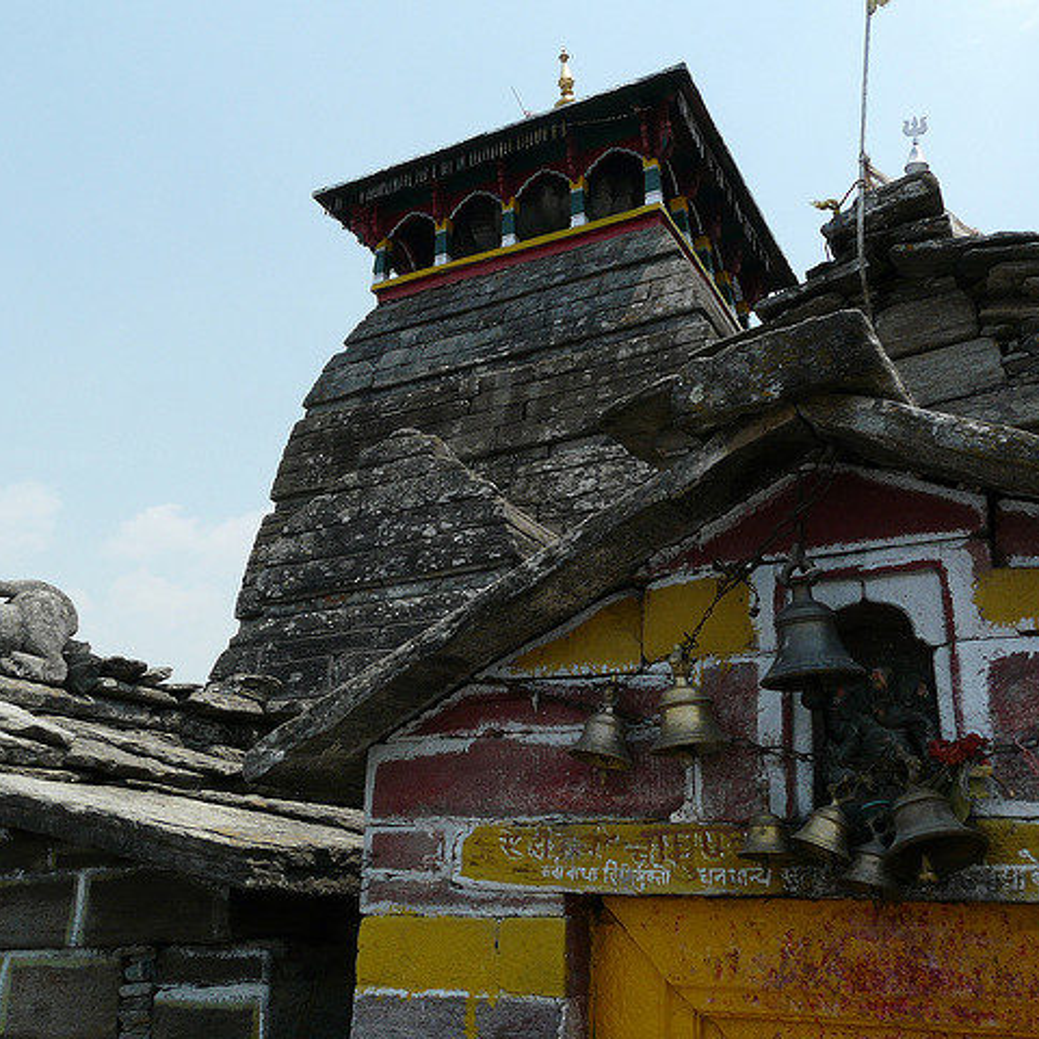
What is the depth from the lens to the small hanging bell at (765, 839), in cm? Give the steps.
Edges: (738, 854), (792, 854)
Real span across the view ≈ 16.5 cm
Span in the image = 792 - 738 = 54 px
Focal length ≈ 1140 px
Depth = focal length * real span / span in the image = 1140 * 16.5 / 54 = 348.3 cm
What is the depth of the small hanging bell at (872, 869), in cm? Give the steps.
Edges: (872, 840), (872, 896)
Real span across the view ≈ 16.4 cm
Span in the image = 896 - 840 = 56 px
Depth = focal length * real span / span in the image = 1140 * 16.4 / 56 = 333.9 cm
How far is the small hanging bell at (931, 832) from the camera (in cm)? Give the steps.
Edges: (889, 845), (986, 844)
Real span across the view ≈ 27.9 cm
Span in the image = sqrt((986 - 889)^2 + (845 - 844)^2) = 97 px
Depth = focal length * real span / span in the image = 1140 * 27.9 / 97 = 327.9 cm
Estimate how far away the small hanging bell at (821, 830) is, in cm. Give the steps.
Edges: (829, 803), (829, 864)
Real span across the view ≈ 17.9 cm
Span in the image = 864 - 803 = 61 px
Depth = focal length * real span / span in the image = 1140 * 17.9 / 61 = 334.5 cm
